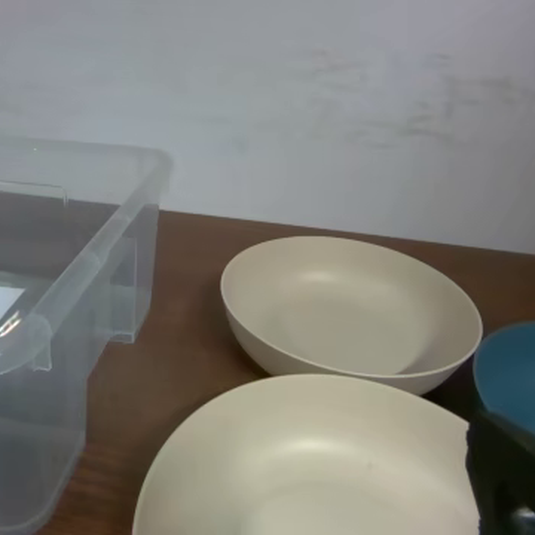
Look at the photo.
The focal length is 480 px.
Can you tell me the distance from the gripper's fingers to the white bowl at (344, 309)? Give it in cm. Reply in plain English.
About 37.4 centimetres.
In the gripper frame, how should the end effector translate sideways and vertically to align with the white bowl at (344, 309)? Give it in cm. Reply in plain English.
It's 12.0 centimetres right and 15.2 centimetres down.
